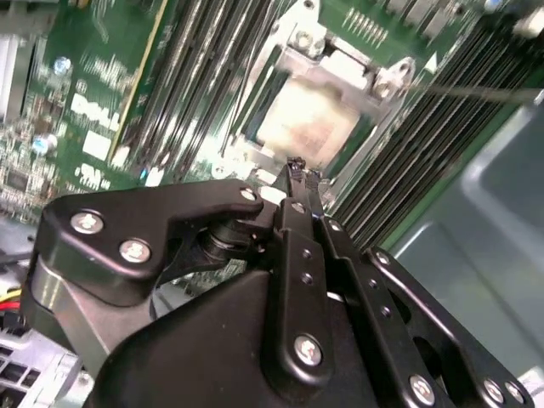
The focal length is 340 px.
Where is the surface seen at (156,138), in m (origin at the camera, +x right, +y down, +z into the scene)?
(-0.061, -0.033, 0.179)

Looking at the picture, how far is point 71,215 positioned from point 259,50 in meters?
0.123

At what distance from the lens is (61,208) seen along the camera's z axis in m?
0.070

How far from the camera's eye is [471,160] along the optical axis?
188 millimetres

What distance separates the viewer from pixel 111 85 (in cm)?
17.1

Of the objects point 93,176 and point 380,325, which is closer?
point 380,325

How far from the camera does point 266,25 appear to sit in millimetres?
155

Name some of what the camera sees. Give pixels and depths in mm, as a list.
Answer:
- cpu [308, 119]: 170 mm
- thin metal rod [476, 89]: 167 mm

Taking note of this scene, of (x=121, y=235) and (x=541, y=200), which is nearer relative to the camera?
(x=121, y=235)

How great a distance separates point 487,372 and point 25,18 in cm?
18.8

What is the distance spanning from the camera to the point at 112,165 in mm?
192

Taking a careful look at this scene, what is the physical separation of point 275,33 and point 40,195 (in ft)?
0.546

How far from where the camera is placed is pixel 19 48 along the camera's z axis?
0.156 m

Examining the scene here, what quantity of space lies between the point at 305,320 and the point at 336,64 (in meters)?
0.128

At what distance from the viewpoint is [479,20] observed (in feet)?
0.504

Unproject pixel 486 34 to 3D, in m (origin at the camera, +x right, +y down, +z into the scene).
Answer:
(0.100, -0.078, 0.155)

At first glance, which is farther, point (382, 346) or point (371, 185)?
point (371, 185)

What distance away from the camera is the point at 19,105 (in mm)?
173
